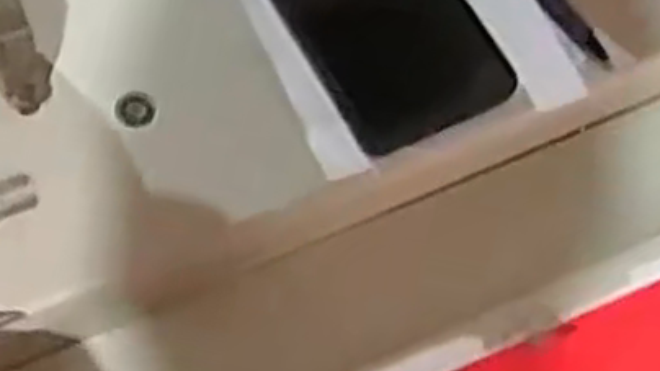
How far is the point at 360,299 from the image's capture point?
0.509m

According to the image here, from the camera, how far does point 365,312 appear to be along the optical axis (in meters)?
0.507

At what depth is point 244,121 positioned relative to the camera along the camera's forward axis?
1.628 ft

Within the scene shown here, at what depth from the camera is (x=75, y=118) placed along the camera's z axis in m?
0.484

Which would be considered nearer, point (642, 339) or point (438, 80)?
point (642, 339)

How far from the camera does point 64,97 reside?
488mm

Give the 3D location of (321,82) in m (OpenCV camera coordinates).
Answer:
(-0.004, -0.046, 0.504)

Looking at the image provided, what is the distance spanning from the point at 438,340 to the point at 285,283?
7.2 cm

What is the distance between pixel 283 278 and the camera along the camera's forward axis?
51.0 centimetres

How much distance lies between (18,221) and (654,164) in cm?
31.0

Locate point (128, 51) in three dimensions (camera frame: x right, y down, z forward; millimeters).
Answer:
(-92, -61, 506)

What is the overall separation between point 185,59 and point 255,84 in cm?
3.5

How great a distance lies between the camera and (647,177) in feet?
1.862

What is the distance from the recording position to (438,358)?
1.664 ft

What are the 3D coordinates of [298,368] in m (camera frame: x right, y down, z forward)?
(-0.014, 0.080, 0.498)

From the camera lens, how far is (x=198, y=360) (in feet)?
1.635

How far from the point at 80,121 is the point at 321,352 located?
0.146m

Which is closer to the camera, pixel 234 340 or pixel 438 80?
pixel 234 340

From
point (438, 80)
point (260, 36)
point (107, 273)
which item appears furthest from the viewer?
point (438, 80)

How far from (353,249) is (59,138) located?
0.142 m

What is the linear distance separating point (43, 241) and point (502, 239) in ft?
0.700

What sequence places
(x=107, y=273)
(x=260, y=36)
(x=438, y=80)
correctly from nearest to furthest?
(x=107, y=273)
(x=260, y=36)
(x=438, y=80)
